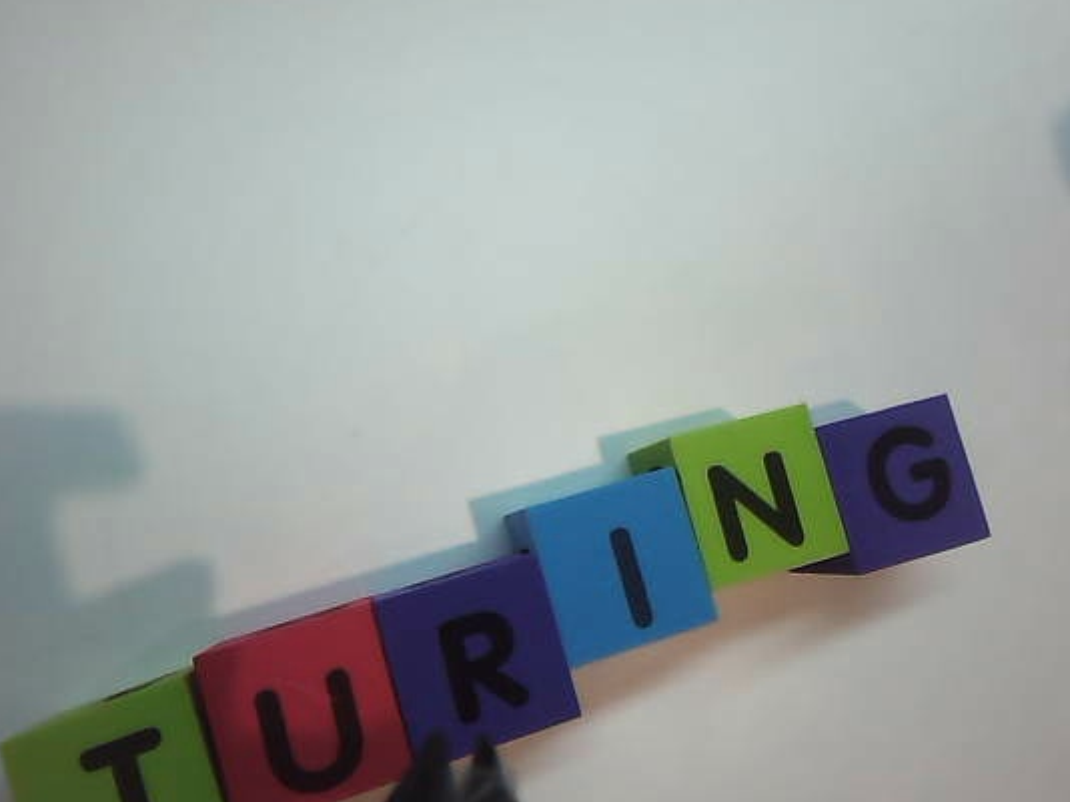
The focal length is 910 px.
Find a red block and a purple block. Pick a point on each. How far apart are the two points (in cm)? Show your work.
Red block: pixel (299, 696), depth: about 25.8 cm
Purple block: pixel (469, 636), depth: about 26.9 cm
Gap across the image: about 4.9 cm
Depth gap = 26.9 - 25.8 = 1.1 cm
Total distance = sqrt(gap across the image^2 + depth gap^2) = sqrt(4.9^2 + 1.1^2) = 5.0 cm
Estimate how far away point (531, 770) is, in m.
0.315
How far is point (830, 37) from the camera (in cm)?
38.2
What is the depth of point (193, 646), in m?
0.302
